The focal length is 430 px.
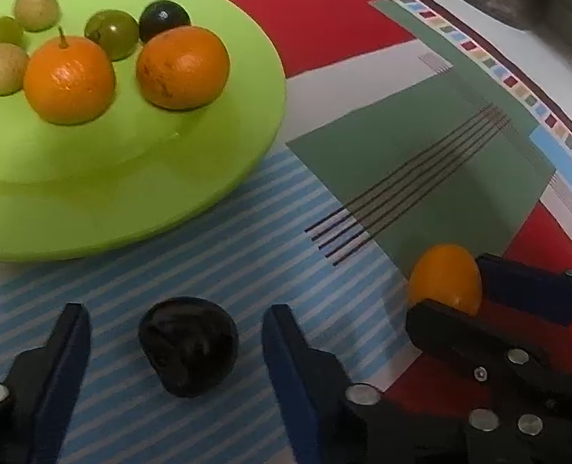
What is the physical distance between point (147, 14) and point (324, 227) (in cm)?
13.6

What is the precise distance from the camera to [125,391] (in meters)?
0.119

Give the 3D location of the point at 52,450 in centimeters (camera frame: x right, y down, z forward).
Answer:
(-4.4, 4.6, 6.9)

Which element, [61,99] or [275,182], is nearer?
[61,99]

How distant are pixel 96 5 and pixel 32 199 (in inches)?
5.76

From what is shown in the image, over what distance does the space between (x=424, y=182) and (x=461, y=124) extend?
0.073 metres

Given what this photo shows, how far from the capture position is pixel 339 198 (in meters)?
0.186

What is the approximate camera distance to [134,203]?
0.139m

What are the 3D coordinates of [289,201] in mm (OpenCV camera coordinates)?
(1, -13, 177)

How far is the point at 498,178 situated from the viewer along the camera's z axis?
231mm

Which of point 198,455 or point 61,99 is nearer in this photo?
point 198,455

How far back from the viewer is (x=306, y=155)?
7.66 inches

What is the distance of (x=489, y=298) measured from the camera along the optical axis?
0.169 metres

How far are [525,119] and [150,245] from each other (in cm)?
29.1

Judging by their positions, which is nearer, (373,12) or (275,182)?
(275,182)

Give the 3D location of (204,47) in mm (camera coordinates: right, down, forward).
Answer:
(-31, -76, 161)

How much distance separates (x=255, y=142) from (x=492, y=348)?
115mm

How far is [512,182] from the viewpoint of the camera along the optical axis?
235mm

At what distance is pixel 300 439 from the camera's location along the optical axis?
0.084 metres

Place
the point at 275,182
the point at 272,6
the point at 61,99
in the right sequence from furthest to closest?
the point at 272,6, the point at 275,182, the point at 61,99

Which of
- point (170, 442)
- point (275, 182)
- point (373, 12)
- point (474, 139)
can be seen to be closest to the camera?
point (170, 442)

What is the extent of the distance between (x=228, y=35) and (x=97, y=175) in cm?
11.0

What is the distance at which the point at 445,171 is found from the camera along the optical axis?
21.9 cm
